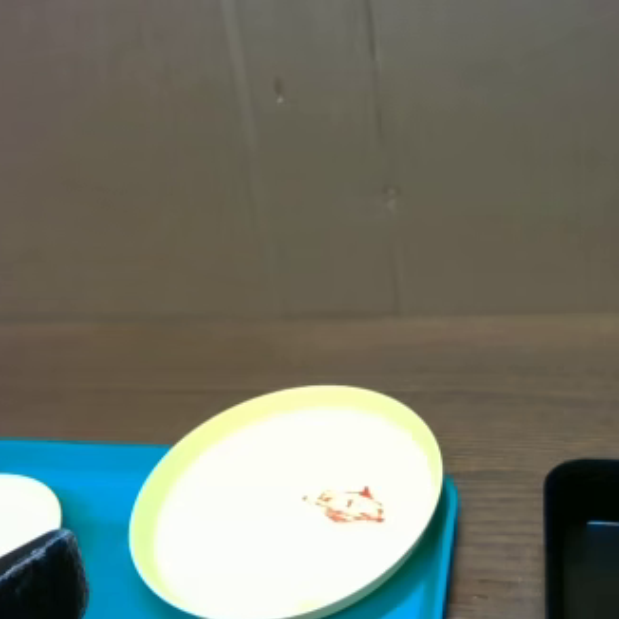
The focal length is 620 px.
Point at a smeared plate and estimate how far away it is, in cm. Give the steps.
Position in the image: (287, 504)
Opposite edges: (135, 506), (435, 506)
Size in pixels = 435 - 135 = 300 px
True size ~ 18.0 cm
Depth = focal length * true size / size in pixels = 620 * 18.0 / 300 = 37.2 cm
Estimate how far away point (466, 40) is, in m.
0.535
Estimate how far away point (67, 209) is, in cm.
70.8
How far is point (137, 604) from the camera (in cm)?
33.4
